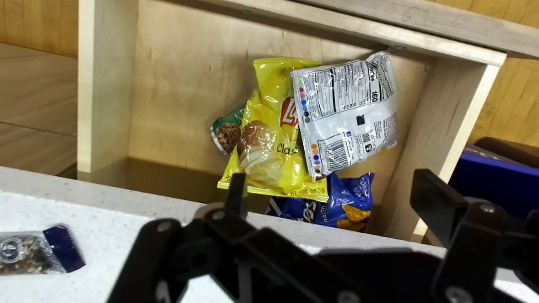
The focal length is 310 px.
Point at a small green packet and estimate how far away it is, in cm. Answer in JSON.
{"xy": [225, 127], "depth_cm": 36.8}
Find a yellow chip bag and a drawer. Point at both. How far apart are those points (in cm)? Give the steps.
Yellow chip bag: at (268, 157), depth: about 33.4 cm
Drawer: at (169, 53), depth: about 36.2 cm
Gap across the image: about 16.8 cm
Depth gap = 36.2 - 33.4 = 2.8 cm
Total distance = sqrt(gap across the image^2 + depth gap^2) = sqrt(16.8^2 + 2.8^2) = 17.0 cm
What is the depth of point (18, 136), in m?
0.40
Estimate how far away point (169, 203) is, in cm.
27.9
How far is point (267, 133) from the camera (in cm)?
33.8
